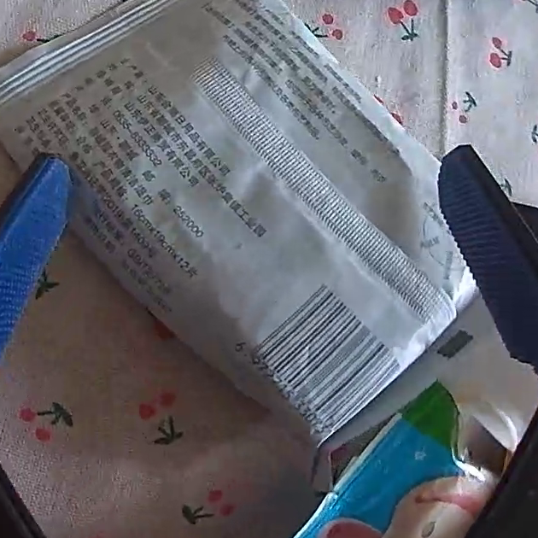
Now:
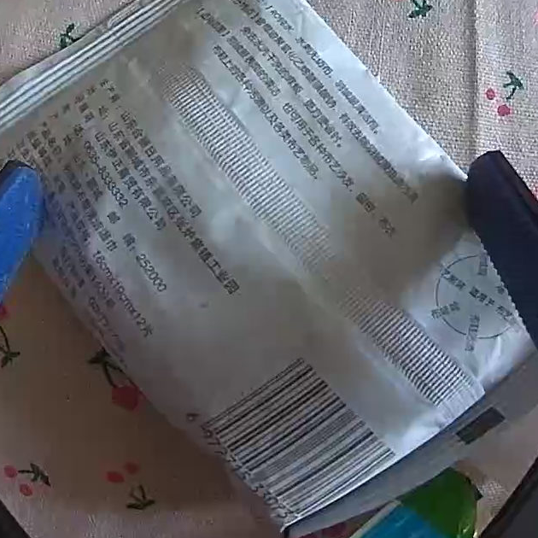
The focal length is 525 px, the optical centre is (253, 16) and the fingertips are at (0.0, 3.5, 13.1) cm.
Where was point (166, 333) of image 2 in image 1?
[208, 272]
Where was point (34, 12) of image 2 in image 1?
out of view
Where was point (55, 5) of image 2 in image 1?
out of view
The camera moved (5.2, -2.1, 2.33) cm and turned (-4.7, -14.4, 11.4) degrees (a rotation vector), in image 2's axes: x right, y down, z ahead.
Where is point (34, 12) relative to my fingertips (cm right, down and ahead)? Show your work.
Match in image 1: out of view, so can't triangulate
Depth by eye ~ 14.1 cm
Right of the camera ~ -6.3 cm
Down from the camera ~ -0.1 cm
Offset = (right, down, depth) - fingertips = (-6.3, -0.1, 14.1) - (0.0, 3.5, 13.1) = (-6.3, -3.6, 1.0) cm
Would the fingertips close on that exact spot? no
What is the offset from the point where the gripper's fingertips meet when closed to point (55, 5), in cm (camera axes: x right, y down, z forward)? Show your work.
Match in image 1: out of view, so can't triangulate
Depth by eye ~ 14.2 cm
Right of the camera ~ -5.6 cm
Down from the camera ~ -0.3 cm
Offset = (right, down, depth) - fingertips = (-5.6, -0.3, 14.2) - (0.0, 3.5, 13.1) = (-5.6, -3.8, 1.1) cm
Would the fingertips close on that exact spot? no
